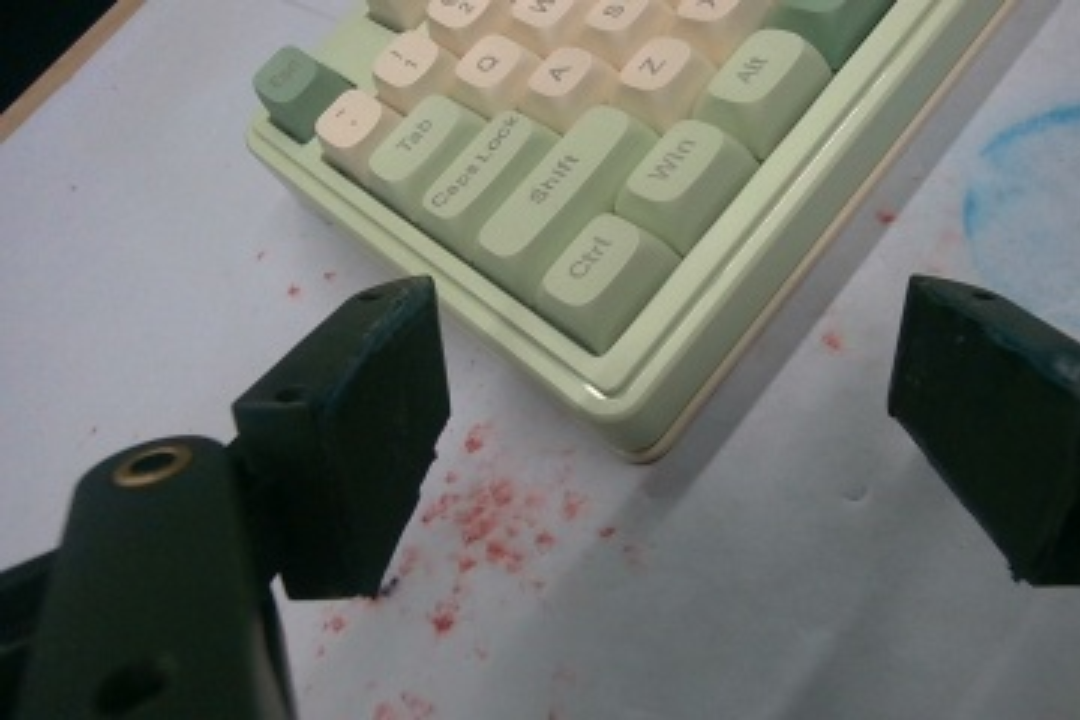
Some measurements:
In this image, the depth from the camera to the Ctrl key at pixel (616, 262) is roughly 110 millimeters.
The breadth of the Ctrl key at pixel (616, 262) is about 21 millimeters.
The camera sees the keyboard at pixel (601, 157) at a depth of 120 millimeters.
